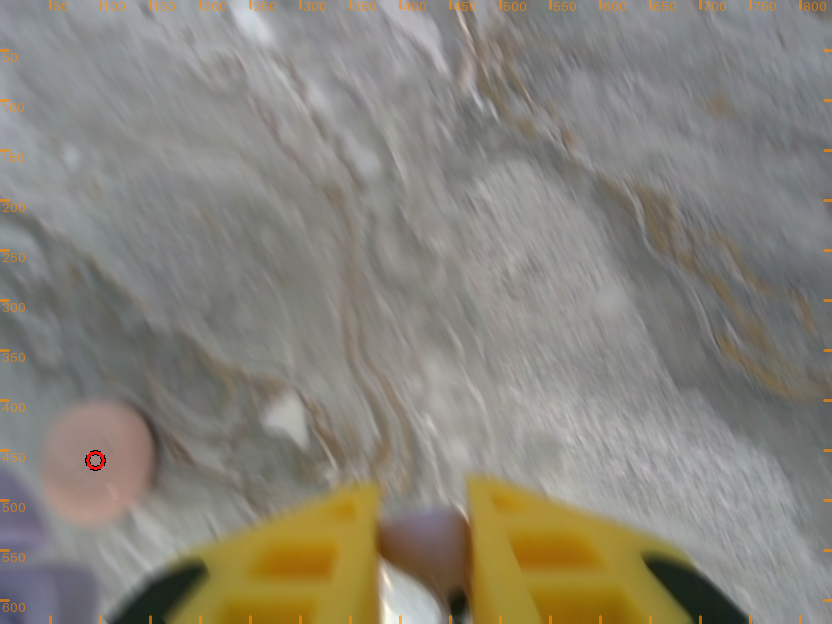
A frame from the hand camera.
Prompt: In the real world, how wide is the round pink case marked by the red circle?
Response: 4.5 centimeters

